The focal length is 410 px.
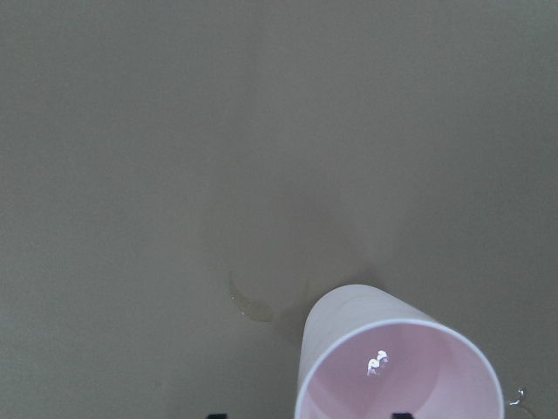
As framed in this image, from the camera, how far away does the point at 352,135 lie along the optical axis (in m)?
0.219

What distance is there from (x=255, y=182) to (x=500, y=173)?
0.134 meters

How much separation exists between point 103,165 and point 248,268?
9.6 centimetres

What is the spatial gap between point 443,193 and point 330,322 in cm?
10.1

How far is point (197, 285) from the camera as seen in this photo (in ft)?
0.736

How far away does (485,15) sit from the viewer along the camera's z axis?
21.4cm

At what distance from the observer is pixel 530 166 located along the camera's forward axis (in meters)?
0.221

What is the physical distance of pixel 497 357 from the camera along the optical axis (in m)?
0.230

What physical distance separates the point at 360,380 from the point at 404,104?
0.500 feet

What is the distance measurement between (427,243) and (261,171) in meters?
0.100

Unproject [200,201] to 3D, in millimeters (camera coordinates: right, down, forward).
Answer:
(-43, -6, 221)

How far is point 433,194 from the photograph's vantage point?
22.2 centimetres

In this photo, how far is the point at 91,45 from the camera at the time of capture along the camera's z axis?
0.213m

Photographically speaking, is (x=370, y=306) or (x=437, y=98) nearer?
(x=370, y=306)

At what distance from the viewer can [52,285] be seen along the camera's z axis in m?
0.224

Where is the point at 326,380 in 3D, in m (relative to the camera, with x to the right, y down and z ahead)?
(0.026, 0.093, 0.223)

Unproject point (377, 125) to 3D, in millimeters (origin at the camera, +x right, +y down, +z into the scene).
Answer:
(53, -47, 218)

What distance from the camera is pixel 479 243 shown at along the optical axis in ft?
0.737

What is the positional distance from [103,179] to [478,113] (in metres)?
0.205

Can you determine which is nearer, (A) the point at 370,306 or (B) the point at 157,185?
(A) the point at 370,306
